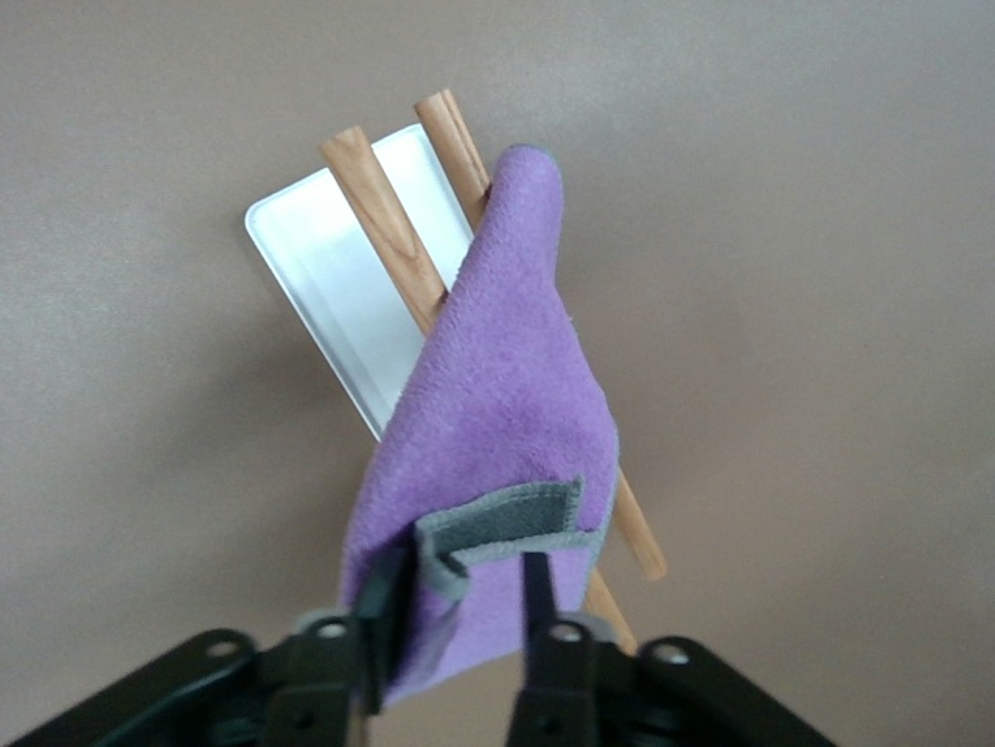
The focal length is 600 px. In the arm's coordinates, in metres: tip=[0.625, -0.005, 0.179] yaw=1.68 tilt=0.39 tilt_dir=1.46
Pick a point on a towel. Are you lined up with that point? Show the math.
Towel: pixel (498, 452)
Where the gripper would land: (464, 608)
Offset right in the image: about 0.012 m
Offset up in the image: about 0.042 m
Image right, in the arm's axes = (cos(yaw), sin(yaw)) = (cos(1.68), sin(1.68)) = (-0.109, 0.994)
Image up, in the arm's axes = (-sin(yaw), cos(yaw)) = (-0.994, -0.109)
Move = offset right * image right + offset up * image up = 0.012 * (-0.109, 0.994) + 0.042 * (-0.994, -0.109) = (-0.043, 0.007) m
Goal = tip + move = (0.625, -0.005) + (-0.043, 0.007) = (0.582, 0.002) m
Distance to move = sqrt((-0.043)^2 + 0.007^2) = 0.044 m
Lined up (within 0.02 m)? 0.044 >= 0.02, so no
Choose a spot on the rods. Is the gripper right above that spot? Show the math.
Rods: pixel (387, 217)
Where the gripper would land: (464, 608)
Offset right in the image: about -0.006 m
Offset up in the image: about 0.108 m
Image right, in the arm's axes = (cos(yaw), sin(yaw)) = (cos(1.68), sin(1.68)) = (-0.109, 0.994)
Image up, in the arm's axes = (-sin(yaw), cos(yaw)) = (-0.994, -0.109)
Move = offset right * image right + offset up * image up = -0.006 * (-0.109, 0.994) + 0.108 * (-0.994, -0.109) = (-0.107, -0.018) m
Goal = tip + move = (0.625, -0.005) + (-0.107, -0.018) = (0.518, -0.023) m
Distance to move = sqrt((-0.107)^2 + (-0.018)^2) = 0.109 m
Lined up (within 0.02 m)? 0.109 >= 0.02, so no
